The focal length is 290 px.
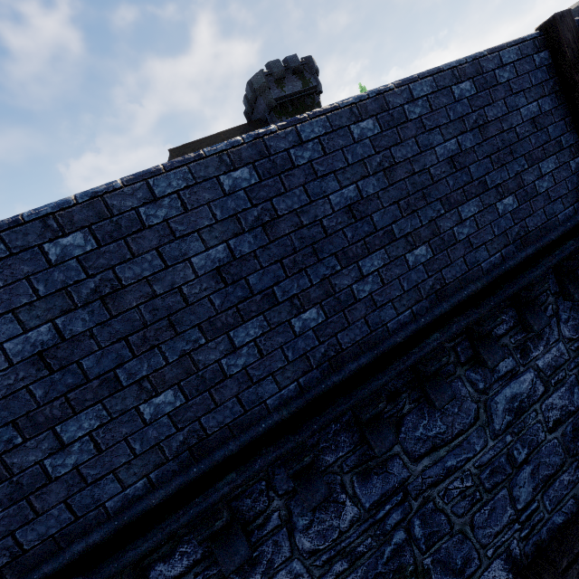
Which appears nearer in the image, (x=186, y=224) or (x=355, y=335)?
(x=186, y=224)

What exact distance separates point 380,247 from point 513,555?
5126mm

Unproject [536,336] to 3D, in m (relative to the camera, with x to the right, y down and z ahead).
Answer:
(3.84, 0.74, 4.49)

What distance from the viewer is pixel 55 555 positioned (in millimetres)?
2236

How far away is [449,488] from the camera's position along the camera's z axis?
398 centimetres

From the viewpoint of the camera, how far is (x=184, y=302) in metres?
2.55

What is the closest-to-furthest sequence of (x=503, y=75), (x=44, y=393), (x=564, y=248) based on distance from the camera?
1. (x=44, y=393)
2. (x=503, y=75)
3. (x=564, y=248)

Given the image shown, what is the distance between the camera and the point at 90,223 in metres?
2.36

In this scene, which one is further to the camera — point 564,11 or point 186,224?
point 564,11

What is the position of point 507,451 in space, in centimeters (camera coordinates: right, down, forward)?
(324, 241, 429)

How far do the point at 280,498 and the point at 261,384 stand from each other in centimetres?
159

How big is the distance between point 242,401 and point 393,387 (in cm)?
209

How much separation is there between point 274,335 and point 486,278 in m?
2.67

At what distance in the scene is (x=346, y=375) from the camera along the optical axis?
9.61 ft

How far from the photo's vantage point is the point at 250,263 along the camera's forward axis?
2.72 metres

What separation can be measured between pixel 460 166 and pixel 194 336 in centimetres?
357

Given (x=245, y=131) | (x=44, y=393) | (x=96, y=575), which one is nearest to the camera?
(x=44, y=393)

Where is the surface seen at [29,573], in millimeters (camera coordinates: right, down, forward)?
(-1965, 2143, 2188)

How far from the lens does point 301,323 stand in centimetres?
287

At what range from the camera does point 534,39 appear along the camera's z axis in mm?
3844

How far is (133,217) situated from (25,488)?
2.25 metres

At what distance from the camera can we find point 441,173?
11.1ft

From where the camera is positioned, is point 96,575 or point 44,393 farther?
point 96,575
